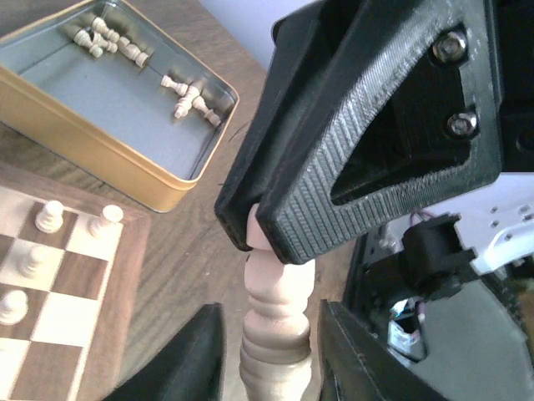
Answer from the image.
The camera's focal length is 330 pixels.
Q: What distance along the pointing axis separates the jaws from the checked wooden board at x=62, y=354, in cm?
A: Around 7.1 centimetres forward.
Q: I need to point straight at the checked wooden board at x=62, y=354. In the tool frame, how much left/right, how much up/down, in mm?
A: Shift 131 millimetres to the left and 99 millimetres down.
